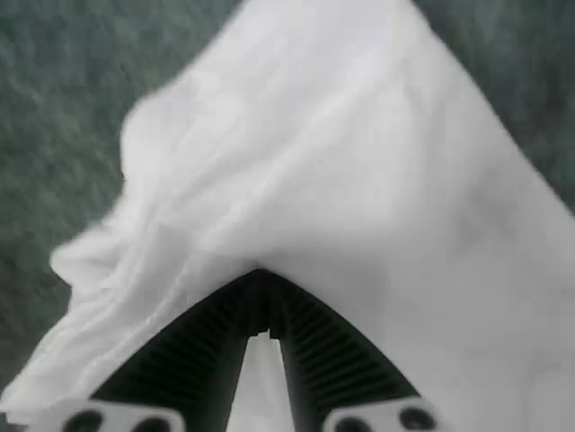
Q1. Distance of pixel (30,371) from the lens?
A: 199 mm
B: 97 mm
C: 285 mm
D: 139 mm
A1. D

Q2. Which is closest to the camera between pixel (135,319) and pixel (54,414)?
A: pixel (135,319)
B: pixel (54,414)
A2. B

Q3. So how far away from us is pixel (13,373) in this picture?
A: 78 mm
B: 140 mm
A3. B

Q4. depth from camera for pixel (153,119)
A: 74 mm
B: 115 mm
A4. B

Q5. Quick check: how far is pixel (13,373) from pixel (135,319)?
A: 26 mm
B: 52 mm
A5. B

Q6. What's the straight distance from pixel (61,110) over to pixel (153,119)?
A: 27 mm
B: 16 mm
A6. A

